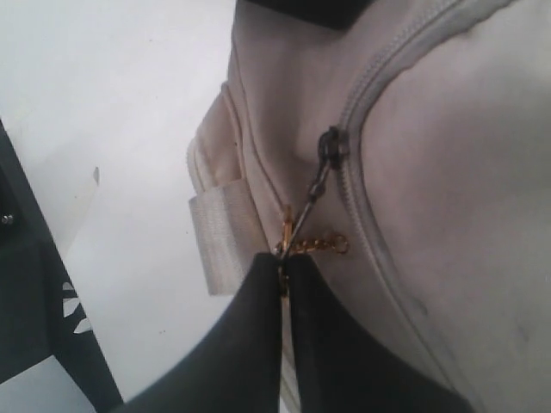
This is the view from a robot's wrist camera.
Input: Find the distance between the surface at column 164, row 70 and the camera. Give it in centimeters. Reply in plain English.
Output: In camera coordinates, the surface at column 164, row 70 has a depth of 34.1 cm.
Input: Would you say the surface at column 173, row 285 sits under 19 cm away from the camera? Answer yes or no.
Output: no
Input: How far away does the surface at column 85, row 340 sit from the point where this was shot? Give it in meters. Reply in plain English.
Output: The surface at column 85, row 340 is at a depth of 0.358 m.
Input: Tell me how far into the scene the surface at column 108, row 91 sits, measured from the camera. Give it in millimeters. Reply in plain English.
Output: In this image, the depth of the surface at column 108, row 91 is roughly 359 mm.
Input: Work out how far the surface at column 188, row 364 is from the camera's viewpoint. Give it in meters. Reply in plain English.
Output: Seen from the camera, the surface at column 188, row 364 lies at a depth of 0.071 m.
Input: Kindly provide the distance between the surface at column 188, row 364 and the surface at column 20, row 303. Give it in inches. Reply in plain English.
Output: As the crow flies, the surface at column 188, row 364 to the surface at column 20, row 303 is 15.0 in.
